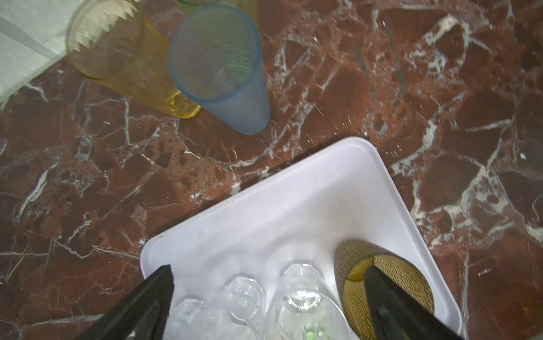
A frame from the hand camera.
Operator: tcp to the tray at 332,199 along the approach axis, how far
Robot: Approximately 6.5 in.
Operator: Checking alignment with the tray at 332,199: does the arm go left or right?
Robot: Right.
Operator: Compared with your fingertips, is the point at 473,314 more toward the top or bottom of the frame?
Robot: Bottom.
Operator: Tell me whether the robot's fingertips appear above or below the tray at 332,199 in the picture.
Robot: Below.
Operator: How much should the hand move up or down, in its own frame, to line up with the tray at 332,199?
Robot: Down by 2.8 in.
